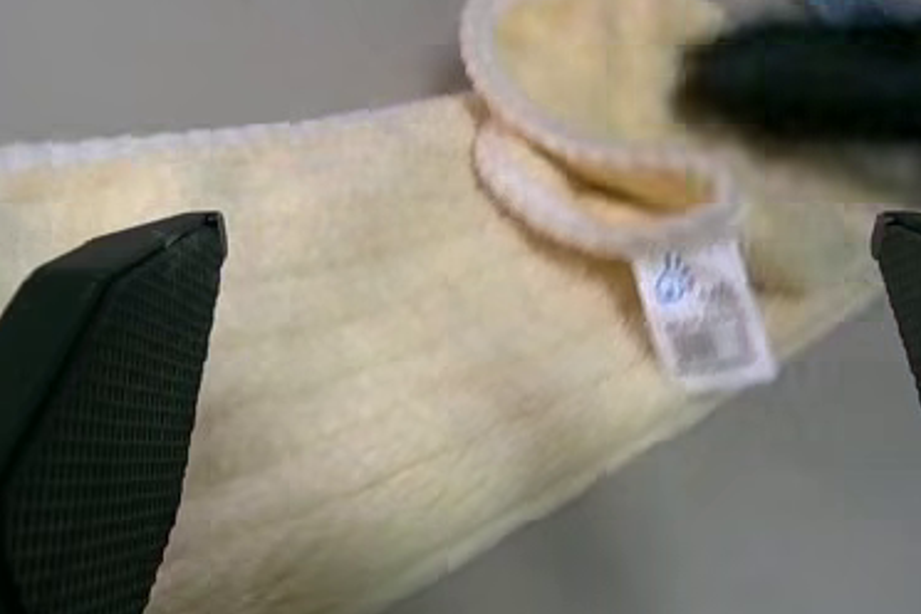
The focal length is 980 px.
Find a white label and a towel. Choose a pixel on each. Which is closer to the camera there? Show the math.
White label: pixel (709, 335), depth ≈ 23.0 cm
Towel: pixel (429, 372), depth ≈ 20.3 cm
Depths: 20.3 < 23.0
Closer: towel
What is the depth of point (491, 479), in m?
0.19
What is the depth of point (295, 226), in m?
0.22
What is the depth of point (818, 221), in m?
0.29
